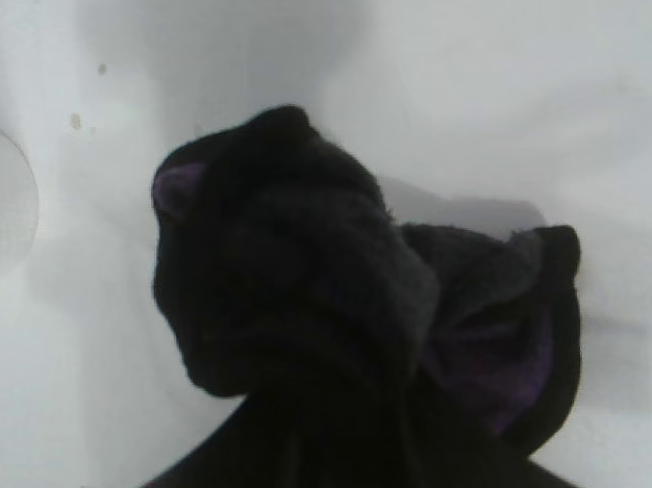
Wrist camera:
Input: What distance separates the point at x=29, y=344 from the table at x=496, y=98?
A: 4 centimetres
B: 18 centimetres
C: 8 centimetres
Output: B
Input: Of the table at x=496, y=98 and the point at x=29, y=344, is the latter farther from the camera?
A: No
B: Yes
Output: B
Input: Distance between the point at x=276, y=31 and the point at x=598, y=421 please
A: 30 centimetres
B: 14 centimetres
Output: B
Input: From where the camera sits, does the point at x=260, y=255 lie nearer than the point at x=276, y=31?
A: No
B: Yes
Output: B
Input: Say which is more distant from the camera: the point at x=594, y=414 or the point at x=304, y=69.
A: the point at x=594, y=414
B: the point at x=304, y=69
Output: B
Input: Is the distance from the camera to the point at x=265, y=219 greater than the distance to the point at x=598, y=421?
A: No
B: Yes
Output: A
Input: Can you measure the point at x=594, y=414 to the point at x=304, y=69?
A: 12 centimetres
B: 6 centimetres
Output: A
